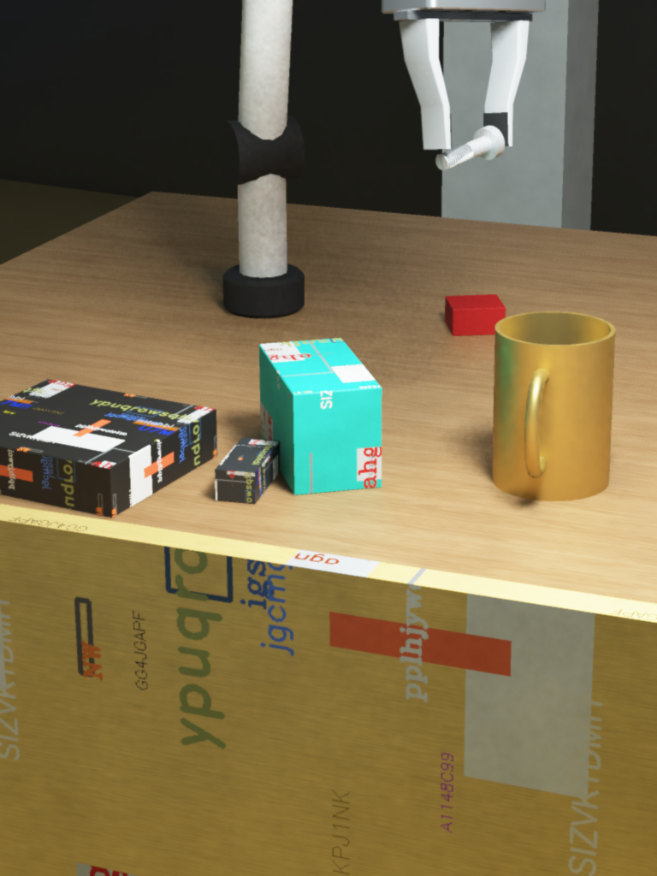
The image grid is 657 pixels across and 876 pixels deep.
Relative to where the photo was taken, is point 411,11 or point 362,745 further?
point 411,11

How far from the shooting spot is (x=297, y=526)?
142.0 cm

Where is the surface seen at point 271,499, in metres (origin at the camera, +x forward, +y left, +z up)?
(1.467, 0.040, -0.043)

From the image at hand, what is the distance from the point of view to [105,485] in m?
1.429

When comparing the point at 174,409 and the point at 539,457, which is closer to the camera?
the point at 539,457

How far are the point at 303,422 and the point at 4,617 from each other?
0.376m

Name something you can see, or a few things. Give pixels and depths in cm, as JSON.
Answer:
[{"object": "block", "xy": [473, 314], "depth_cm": 182.0}]

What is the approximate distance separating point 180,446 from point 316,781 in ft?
1.494

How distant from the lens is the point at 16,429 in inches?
58.88

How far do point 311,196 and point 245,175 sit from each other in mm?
2938

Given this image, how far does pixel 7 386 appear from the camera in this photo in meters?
1.705

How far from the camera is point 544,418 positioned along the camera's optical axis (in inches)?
56.70

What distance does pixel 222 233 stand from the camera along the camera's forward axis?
216.6 centimetres

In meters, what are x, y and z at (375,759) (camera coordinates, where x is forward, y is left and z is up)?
(1.071, -0.024, -0.163)

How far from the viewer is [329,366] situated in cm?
150.5

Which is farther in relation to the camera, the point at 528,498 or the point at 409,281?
the point at 409,281

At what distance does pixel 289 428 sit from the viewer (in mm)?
1471

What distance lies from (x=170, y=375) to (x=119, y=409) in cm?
19.5
